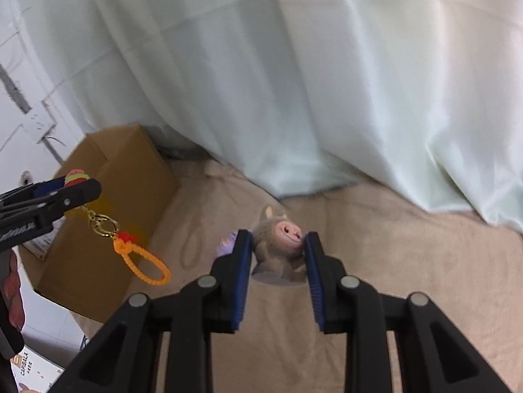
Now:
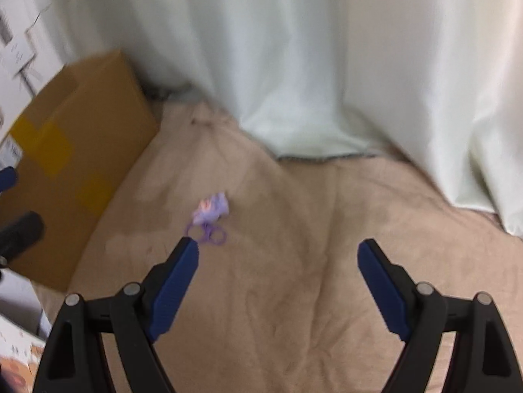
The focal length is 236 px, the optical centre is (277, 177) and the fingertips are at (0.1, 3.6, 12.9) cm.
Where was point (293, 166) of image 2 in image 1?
[291, 202]
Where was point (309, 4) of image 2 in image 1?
[277, 72]
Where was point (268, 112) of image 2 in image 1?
[265, 162]
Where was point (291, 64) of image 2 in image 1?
[276, 120]
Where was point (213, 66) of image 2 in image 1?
[215, 131]
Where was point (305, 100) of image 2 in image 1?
[293, 149]
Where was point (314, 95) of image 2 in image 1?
[299, 144]
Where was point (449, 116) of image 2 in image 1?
[393, 145]
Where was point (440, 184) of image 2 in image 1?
[409, 196]
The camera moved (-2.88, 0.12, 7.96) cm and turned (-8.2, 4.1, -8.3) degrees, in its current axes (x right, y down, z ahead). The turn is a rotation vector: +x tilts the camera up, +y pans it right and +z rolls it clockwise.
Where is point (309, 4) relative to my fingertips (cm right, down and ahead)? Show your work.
Match in image 1: (277, 72)
Lens distortion: too large to triangulate
Depth ≈ 19.4 cm
Right of the camera ≈ 3.3 cm
Down from the camera ≈ -18.0 cm
Offset = (right, down, depth) - fingertips = (3.3, -18.0, 19.4) - (0.1, 3.6, 12.9) = (3.2, -21.6, 6.5) cm
Would closing now pinch that exact spot? no
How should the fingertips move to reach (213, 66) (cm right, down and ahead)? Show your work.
Match in image 1: (215, 131)
Lens distortion: too large to triangulate
Depth ≈ 27.1 cm
Right of the camera ≈ -8.2 cm
Down from the camera ≈ -14.2 cm
Offset = (right, down, depth) - fingertips = (-8.2, -14.2, 27.1) - (0.1, 3.6, 12.9) = (-8.3, -17.8, 14.2) cm
Would closing now pinch that exact spot? no
